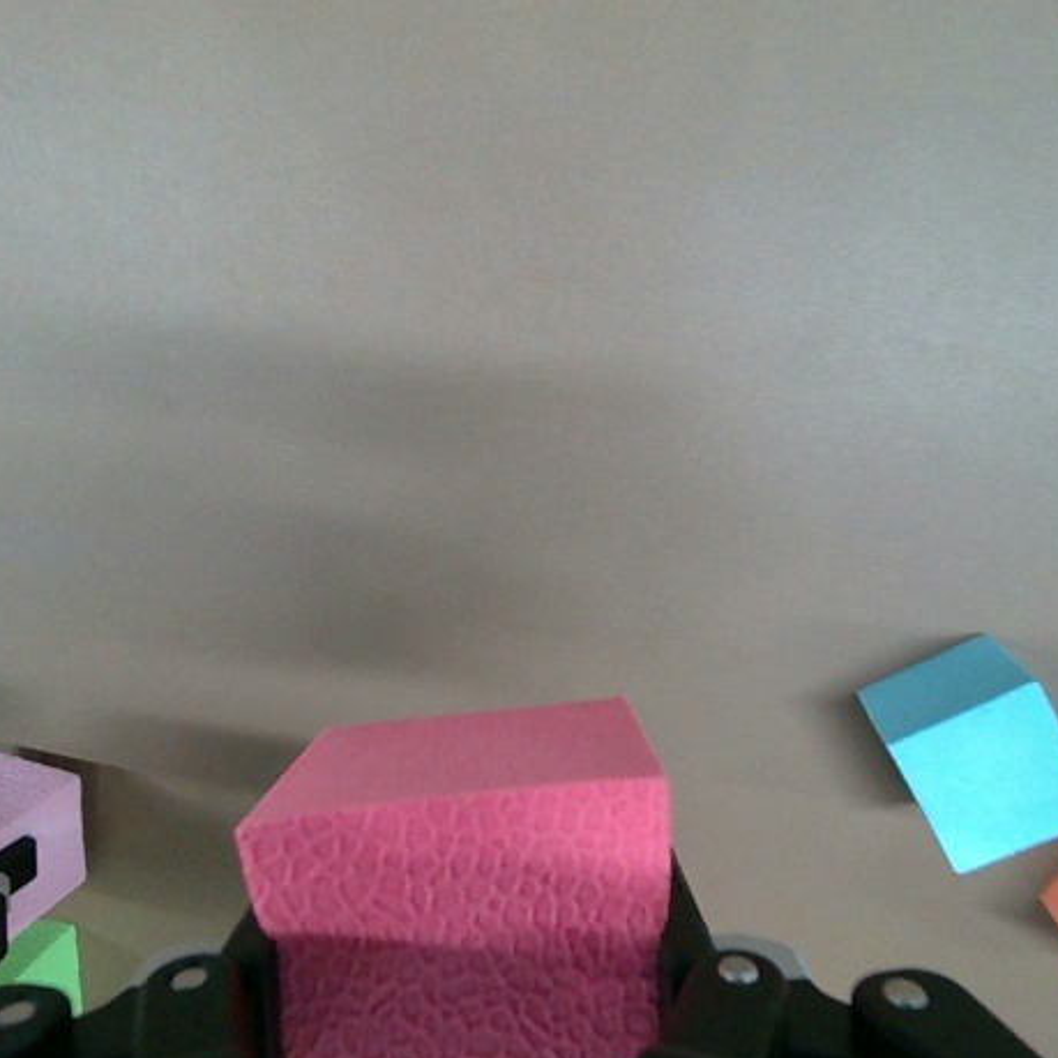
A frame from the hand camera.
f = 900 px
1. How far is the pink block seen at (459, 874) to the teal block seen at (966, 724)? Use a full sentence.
The direct distance between the pink block seen at (459, 874) and the teal block seen at (966, 724) works out to 26.5 cm.
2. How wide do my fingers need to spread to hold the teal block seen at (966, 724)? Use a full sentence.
To grasp the teal block seen at (966, 724), the gripper must open about 5.7 cm.
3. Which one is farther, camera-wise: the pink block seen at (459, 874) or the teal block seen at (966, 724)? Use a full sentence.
Of the two, the pink block seen at (459, 874) and the teal block seen at (966, 724), the farther is the teal block.
